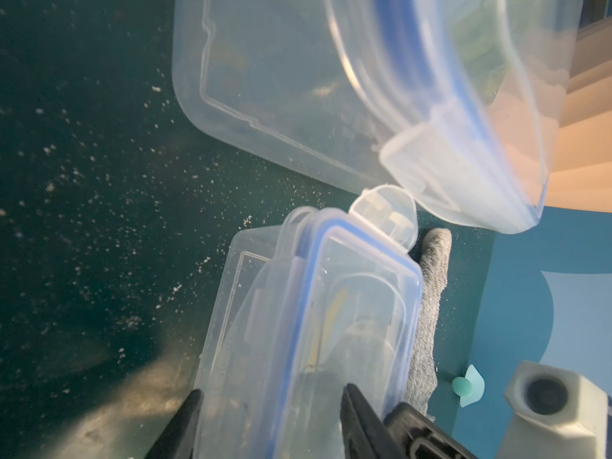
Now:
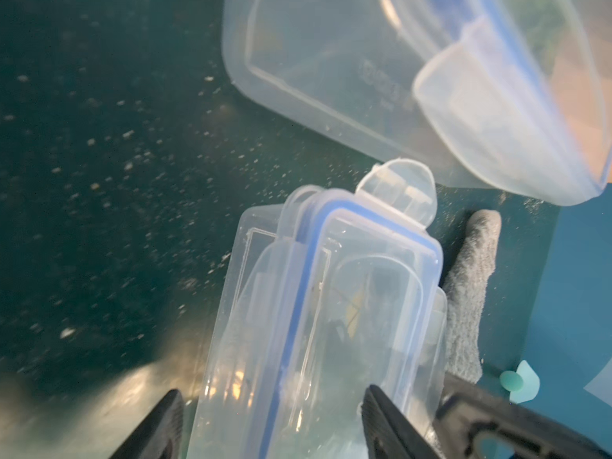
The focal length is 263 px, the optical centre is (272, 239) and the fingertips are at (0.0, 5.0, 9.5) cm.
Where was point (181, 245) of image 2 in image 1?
[121, 279]
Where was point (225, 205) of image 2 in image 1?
[176, 231]
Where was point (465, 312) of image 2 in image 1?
[422, 326]
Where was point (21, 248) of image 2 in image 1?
out of view
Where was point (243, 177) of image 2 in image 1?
[197, 199]
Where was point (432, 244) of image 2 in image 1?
[414, 266]
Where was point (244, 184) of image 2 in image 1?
[198, 208]
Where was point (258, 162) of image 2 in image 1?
[215, 183]
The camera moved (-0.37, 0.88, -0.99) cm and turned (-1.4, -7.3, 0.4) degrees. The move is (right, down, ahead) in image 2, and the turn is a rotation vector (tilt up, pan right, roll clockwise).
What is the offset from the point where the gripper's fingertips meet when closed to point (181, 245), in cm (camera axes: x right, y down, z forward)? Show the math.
Match in image 1: (121, 279)
Lens distortion: small
Corrected for the turn = (121, 279) rotated by (1.4, 7.3, -0.4) degrees = (163, 271)
Shift in y = 271 - 245 = 26 px
Pixels from centre = 271 - 239 = 32 px
Depth = (focal length × move down - pixels from centre × move ahead) / shift = (263 × 0.88 - 32 × (-0.99)) / 26 = (231.44 - (-31.68)) / 26 = 263.12 / 26 = 10.1 cm
Right of the camera = (x - centre x) × depth / focal length = (181 - 272) × 10.1 / 263 = -3.5 cm
Down from the camera = (y - centre y) × depth / focal length = (245 - 239) × 10.1 / 263 = 0.2 cm
From the fingertips = (right, down, depth) - fingertips = (-3.5, 0.2, 10.1) - (0.0, 5.0, 9.5) = (-3.5, -4.8, 0.6) cm
If I closed now, would that point be between the fingertips? no
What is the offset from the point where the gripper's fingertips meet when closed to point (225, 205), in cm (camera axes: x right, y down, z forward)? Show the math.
Match in image 1: (176, 231)
Lens distortion: small
Corrected for the turn = (176, 231) rotated by (1.4, 7.3, -0.4) degrees = (212, 225)
Shift in y = 225 - 205 = 20 px
Pixels from centre = 225 - 239 = -14 px
Depth = (focal length × move down - pixels from centre × move ahead) / shift = (263 × 0.88 - (-14) × (-0.99)) / 20 = (231.44 - 13.86) / 20 = 217.58 / 20 = 10.9 cm
Right of the camera = (x - centre x) × depth / focal length = (225 - 272) × 10.9 / 263 = -1.9 cm
Down from the camera = (y - centre y) × depth / focal length = (205 - 239) × 10.9 / 263 = -1.4 cm
From the fingertips = (right, down, depth) - fingertips = (-1.9, -1.4, 10.9) - (0.0, 5.0, 9.5) = (-1.9, -6.4, 1.4) cm
If I closed now, would that point be between the fingertips? no
